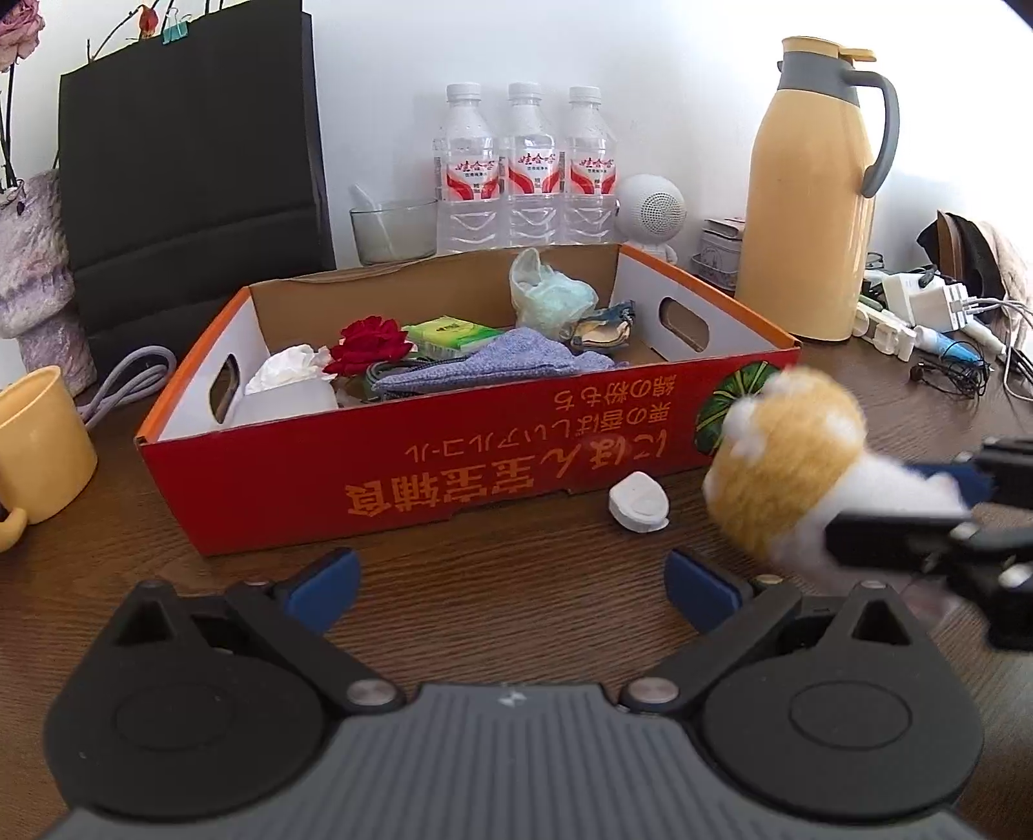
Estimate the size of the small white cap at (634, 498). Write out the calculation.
Physical span ≈ 3.0 cm
Edges: (622, 479), (656, 531)
Span in pixels = √((656 − 622)² + (531 − 479)²) = 62 px
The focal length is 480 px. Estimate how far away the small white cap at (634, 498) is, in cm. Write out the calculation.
Depth = focal length × physical span / span in pixels = 480 × 3.0 / 62 = 23.2 cm
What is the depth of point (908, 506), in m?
0.114
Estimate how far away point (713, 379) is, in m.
0.220
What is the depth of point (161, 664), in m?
0.054
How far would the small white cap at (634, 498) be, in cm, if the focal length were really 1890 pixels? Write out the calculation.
Depth = focal length × physical span / span in pixels = 1890 × 3.0 / 62 = 91.5 cm
